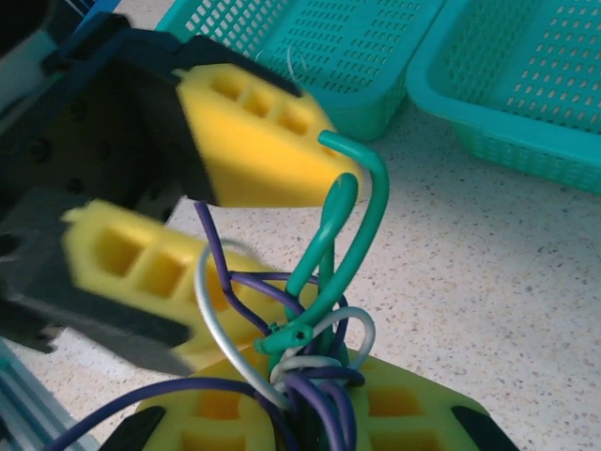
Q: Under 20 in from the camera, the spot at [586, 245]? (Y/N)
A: Y
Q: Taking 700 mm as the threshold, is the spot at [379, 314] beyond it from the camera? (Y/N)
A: N
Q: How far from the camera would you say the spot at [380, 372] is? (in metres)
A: 0.075 m
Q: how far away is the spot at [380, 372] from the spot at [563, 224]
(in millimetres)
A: 269 mm
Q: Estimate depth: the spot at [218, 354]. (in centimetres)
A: 8.0 cm
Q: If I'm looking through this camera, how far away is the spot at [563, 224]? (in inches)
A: 10.7 in
